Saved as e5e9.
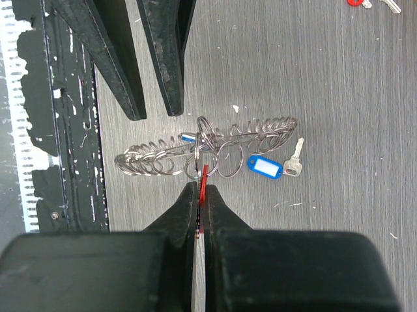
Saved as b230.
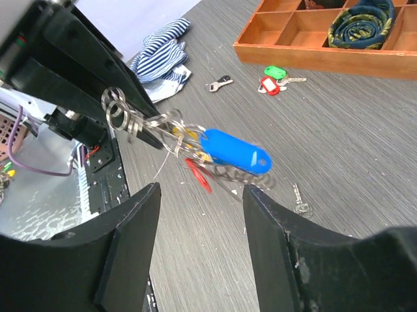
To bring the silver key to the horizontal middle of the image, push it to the left.
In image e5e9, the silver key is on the right.
